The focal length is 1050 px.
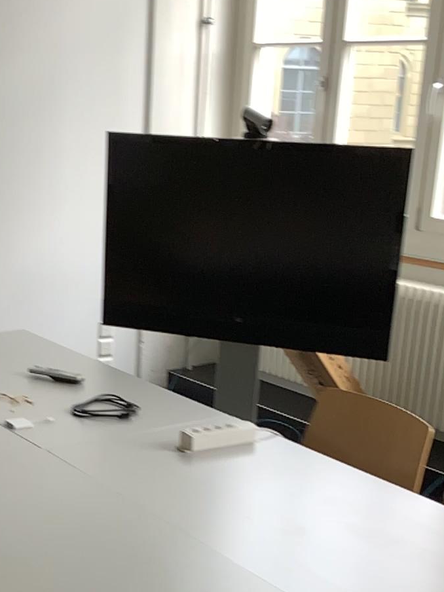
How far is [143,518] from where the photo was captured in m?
2.13

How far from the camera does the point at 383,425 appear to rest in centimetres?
275

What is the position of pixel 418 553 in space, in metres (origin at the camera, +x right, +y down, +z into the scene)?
(0.39, 0.51, 2.06)

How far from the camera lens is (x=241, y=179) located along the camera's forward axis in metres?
4.42

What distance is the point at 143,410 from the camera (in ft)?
9.40

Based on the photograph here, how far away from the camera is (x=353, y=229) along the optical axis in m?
4.30

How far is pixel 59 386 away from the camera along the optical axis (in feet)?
9.98

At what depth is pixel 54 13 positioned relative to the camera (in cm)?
491

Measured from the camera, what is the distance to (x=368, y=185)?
4276mm

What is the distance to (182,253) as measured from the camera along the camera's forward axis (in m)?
4.53
